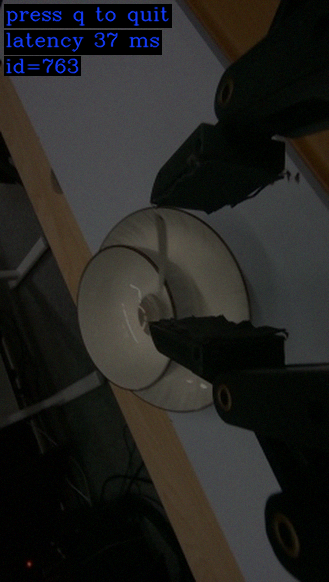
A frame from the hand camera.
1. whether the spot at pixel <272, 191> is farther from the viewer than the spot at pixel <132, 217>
no
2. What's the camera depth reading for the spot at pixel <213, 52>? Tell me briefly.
Estimated at 23.6 cm.
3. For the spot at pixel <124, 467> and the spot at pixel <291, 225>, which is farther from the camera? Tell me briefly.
The spot at pixel <124, 467> is farther.
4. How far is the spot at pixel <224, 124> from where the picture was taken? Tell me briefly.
7.3 cm from the camera.
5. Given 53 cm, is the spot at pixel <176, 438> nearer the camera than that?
yes
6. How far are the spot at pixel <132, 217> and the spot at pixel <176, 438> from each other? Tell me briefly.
Straight line: 24.6 cm.
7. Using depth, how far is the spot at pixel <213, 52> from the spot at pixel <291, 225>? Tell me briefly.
Just about 15.4 cm.
